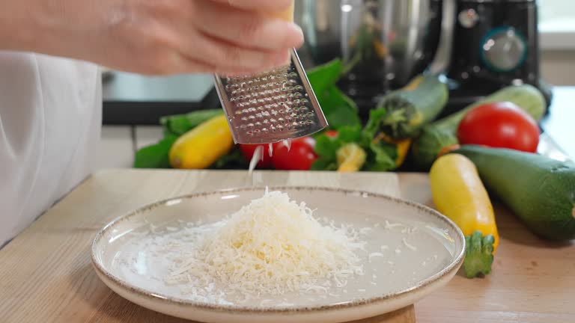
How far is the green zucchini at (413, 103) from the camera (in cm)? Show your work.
Opposite edges: (380, 126), (448, 90)
True size ≈ 14.7 cm
Size in the image = sqrt((448 - 380)^2 + (126 - 90)^2) = 77 px
Focal length ≈ 660 px
Depth = focal length * true size / size in the image = 660 * 14.7 / 77 = 126.0 cm
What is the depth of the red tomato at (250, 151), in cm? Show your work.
Opposite edges: (239, 148), (269, 148)
True size ≈ 5.6 cm
Size in the image = 269 - 239 = 30 px
Depth = focal length * true size / size in the image = 660 * 5.6 / 30 = 123.2 cm
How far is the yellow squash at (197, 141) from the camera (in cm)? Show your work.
Opposite edges: (171, 166), (230, 129)
True size ≈ 12.8 cm
Size in the image = sqrt((230 - 171)^2 + (166 - 129)^2) = 70 px
Depth = focal length * true size / size in the image = 660 * 12.8 / 70 = 120.7 cm
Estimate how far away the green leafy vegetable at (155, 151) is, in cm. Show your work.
Opposite edges: (133, 166), (177, 137)
True size ≈ 9.9 cm
Size in the image = sqrt((177 - 133)^2 + (166 - 137)^2) = 53 px
Depth = focal length * true size / size in the image = 660 * 9.9 / 53 = 123.3 cm
